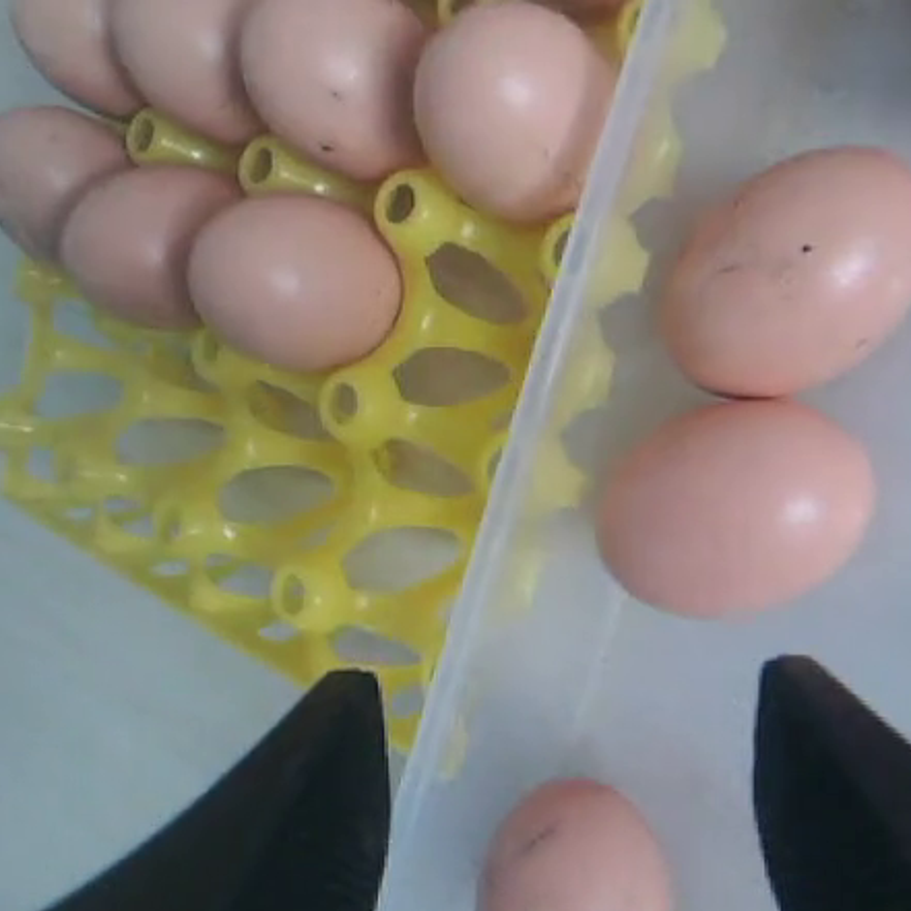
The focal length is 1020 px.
Q1. Is one of the loose eggs too wide for fingers limited to a 0.03 m opening? True or false?
A1. true

Q2. With the camera as the reference point, is the tray near (290, 517) farther or closer than the loose eggs?
A2. farther

Q3. Moving the tray near (290, 517) horizontally to reach the loose eggs: right or left?
A3. right

